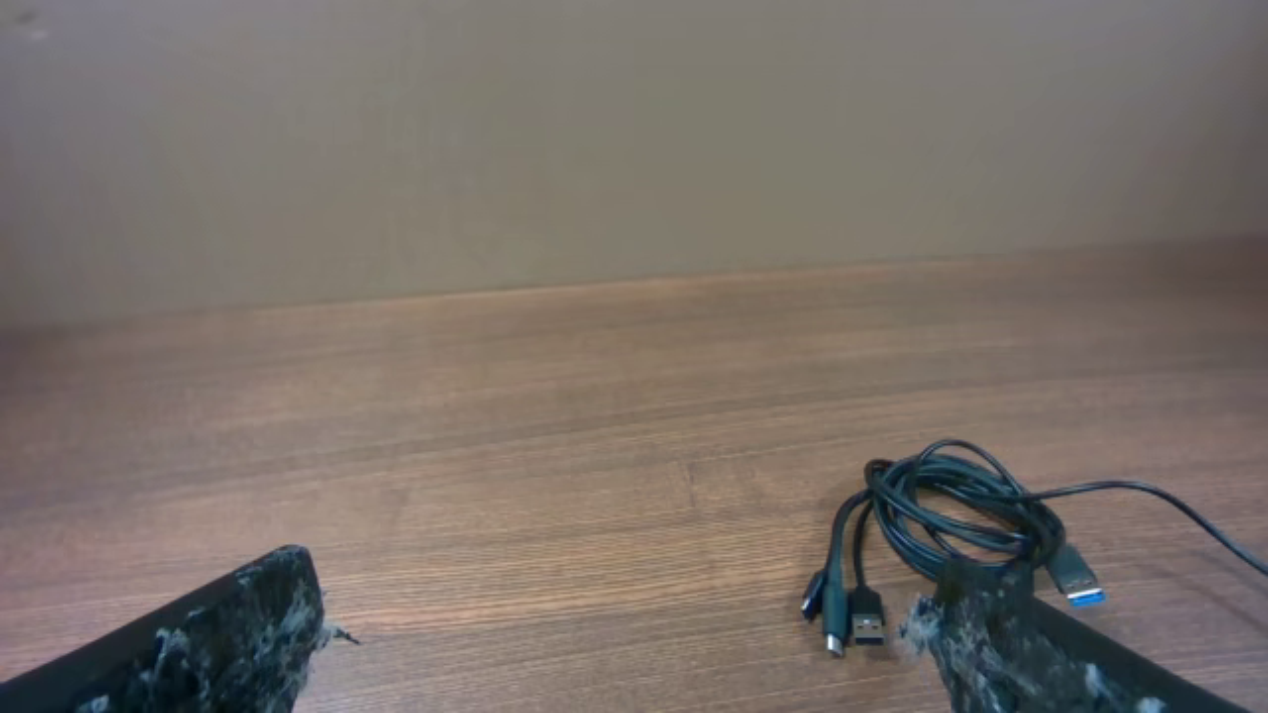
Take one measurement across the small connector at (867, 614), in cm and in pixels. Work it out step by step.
Real span ~ 2.4 cm
Edge pixels: (867, 589), (867, 644)
Apparent span = 644 - 589 = 55 px
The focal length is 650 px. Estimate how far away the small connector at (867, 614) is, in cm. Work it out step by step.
Depth = focal length * real span / apparent span = 650 * 2.4 / 55 = 28.4 cm
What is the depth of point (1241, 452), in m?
0.38
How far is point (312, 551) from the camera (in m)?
0.33
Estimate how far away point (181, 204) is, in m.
0.55
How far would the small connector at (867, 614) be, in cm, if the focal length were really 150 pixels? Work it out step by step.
Depth = focal length * real span / apparent span = 150 * 2.4 / 55 = 6.5 cm
